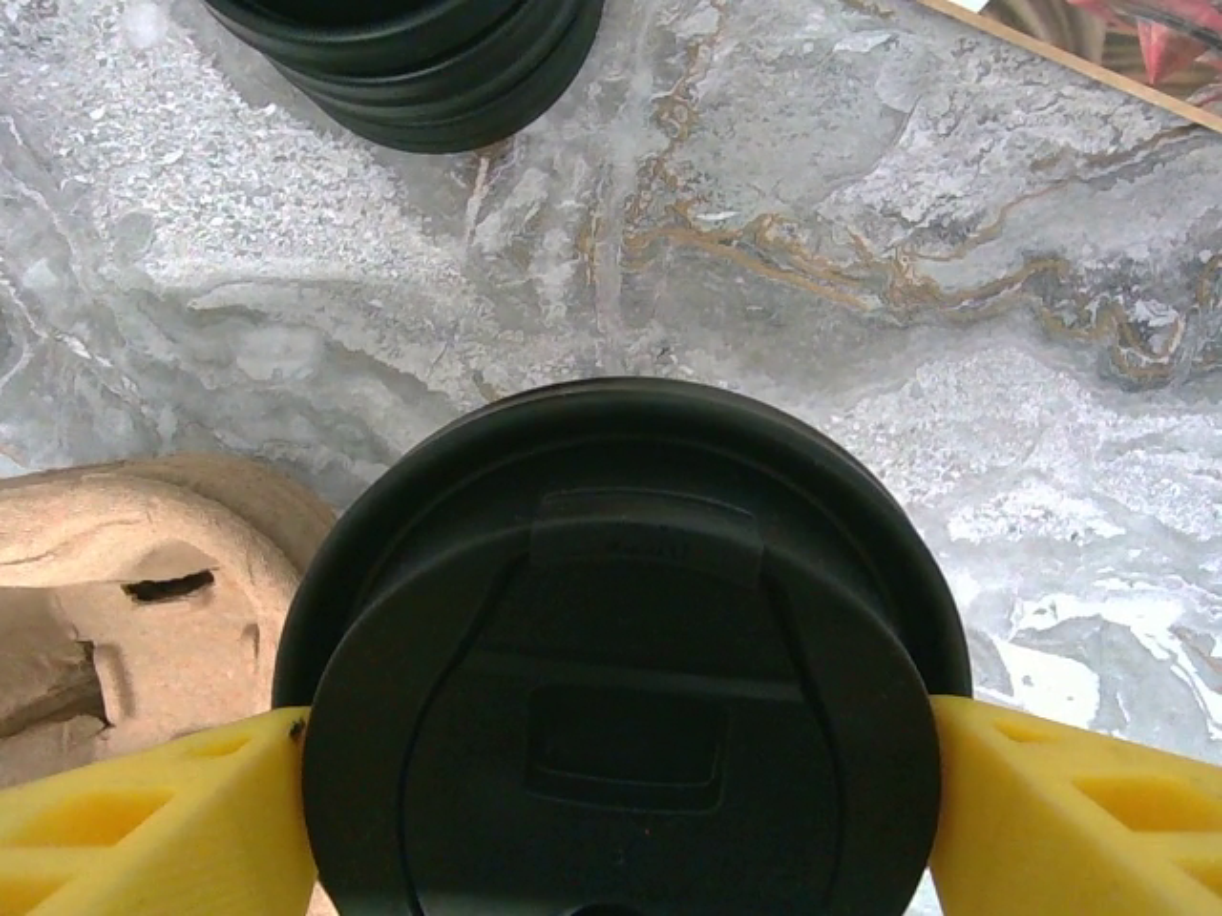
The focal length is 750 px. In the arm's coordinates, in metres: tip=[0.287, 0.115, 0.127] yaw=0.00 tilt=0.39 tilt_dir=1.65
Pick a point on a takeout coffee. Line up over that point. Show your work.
Takeout coffee: pixel (621, 689)
Where the gripper would land: (621, 740)
Gap right in the image: about 0.001 m
Gap up in the image: about 0.013 m
Image right, in the arm's axes = (cos(yaw), sin(yaw)) = (cos(0.00), sin(0.00)) = (1.000, 0.000)
Image up, in the arm's axes = (-sin(yaw), cos(yaw)) = (0.000, 1.000)
Move = gap right * image right + gap up * image up = 0.001 * (1.000, 0.000) + 0.013 * (0.000, 1.000) = (0.001, 0.013) m
Target = tip + move = (0.287, 0.115) + (0.001, 0.013) = (0.288, 0.128) m
Length of the move = sqrt(0.001^2 + 0.013^2) = 0.013 m
Lined up to begin with (within 0.02 m)? 0.013 < 0.02, so yes
